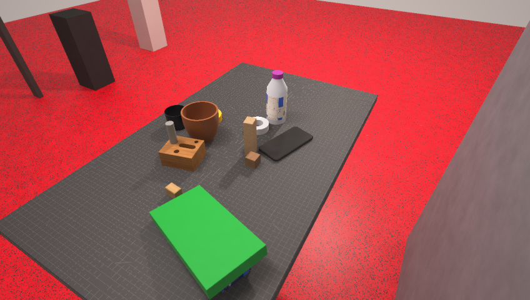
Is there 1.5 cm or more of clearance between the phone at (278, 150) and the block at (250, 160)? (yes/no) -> yes
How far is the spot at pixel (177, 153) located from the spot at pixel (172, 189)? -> roughly 9.9 cm
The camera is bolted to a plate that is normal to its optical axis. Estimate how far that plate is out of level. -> roughly 50°
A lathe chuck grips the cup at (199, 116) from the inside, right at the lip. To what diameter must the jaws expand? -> roughly 8.6 cm
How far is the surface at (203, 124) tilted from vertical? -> roughly 1°
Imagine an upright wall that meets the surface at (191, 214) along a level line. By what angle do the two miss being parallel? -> roughly 81°
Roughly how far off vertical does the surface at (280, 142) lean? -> roughly 90°
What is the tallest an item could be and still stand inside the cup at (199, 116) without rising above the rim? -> roughly 8.2 cm
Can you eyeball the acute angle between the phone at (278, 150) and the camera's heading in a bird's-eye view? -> roughly 47°
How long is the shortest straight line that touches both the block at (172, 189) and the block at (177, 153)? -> roughly 6.4 cm
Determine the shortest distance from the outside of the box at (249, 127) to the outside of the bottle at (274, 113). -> roughly 12.6 cm
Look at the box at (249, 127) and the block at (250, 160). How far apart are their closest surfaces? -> roughly 1.0 cm
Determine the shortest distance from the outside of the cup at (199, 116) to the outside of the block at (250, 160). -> roughly 11.7 cm
